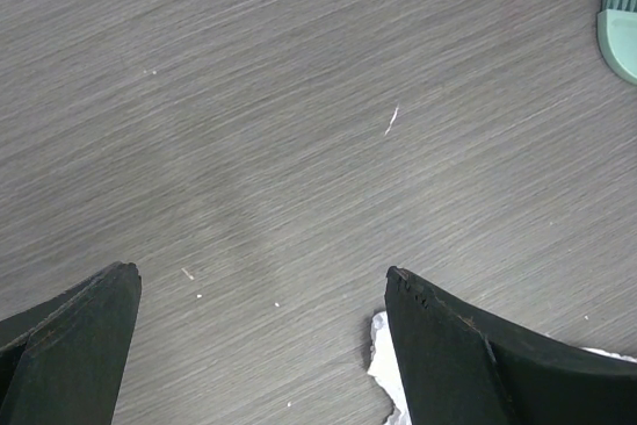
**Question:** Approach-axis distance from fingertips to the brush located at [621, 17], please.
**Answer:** 25.6cm

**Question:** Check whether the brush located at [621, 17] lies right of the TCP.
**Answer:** Yes

